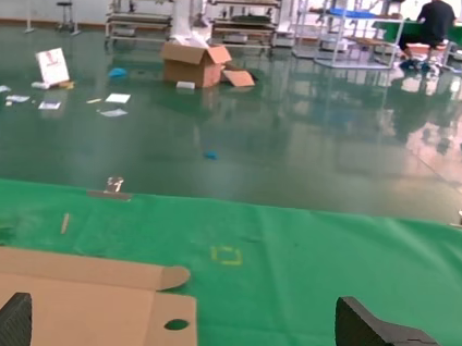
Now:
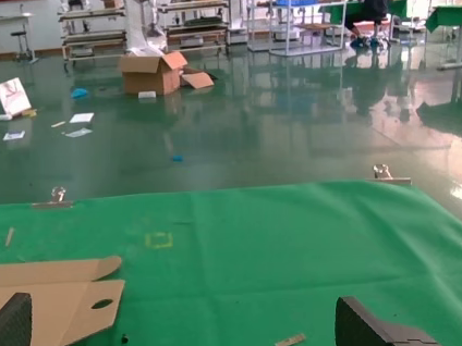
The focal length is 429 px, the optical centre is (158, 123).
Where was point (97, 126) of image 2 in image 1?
[132, 109]
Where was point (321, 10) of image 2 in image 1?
[376, 25]
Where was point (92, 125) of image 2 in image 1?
[127, 107]
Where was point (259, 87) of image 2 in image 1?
[297, 94]
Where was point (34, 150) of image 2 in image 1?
[67, 123]
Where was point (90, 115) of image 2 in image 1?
[127, 97]
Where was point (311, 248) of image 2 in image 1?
[397, 296]
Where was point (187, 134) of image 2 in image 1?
[222, 132]
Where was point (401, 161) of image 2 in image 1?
[442, 196]
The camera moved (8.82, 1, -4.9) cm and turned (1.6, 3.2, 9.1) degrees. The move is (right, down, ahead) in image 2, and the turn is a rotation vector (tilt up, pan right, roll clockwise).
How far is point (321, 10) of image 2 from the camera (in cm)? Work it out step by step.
Match in image 1: (376, 25)
Lens distortion: small
Corrected for the turn = (376, 25) rotated by (-1.6, -3.2, -9.1) degrees = (329, 10)
Disparity in x = 329 − 321 = 8 px, too small to triangulate
Estimated depth ≈ 638.1 cm
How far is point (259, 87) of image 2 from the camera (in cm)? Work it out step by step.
Match in image 1: (297, 94)
Lens distortion: small
Corrected for the turn = (297, 94) rotated by (-1.6, -3.2, -9.1) degrees = (266, 87)
Disparity in x = 266 − 259 = 7 px, too small to triangulate
Estimated depth ≈ 475.3 cm
